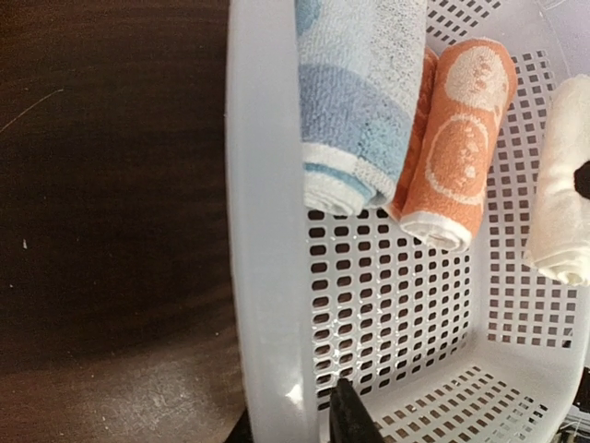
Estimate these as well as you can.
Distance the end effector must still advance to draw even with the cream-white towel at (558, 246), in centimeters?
6.6 cm

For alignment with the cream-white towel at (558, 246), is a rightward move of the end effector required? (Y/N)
Y

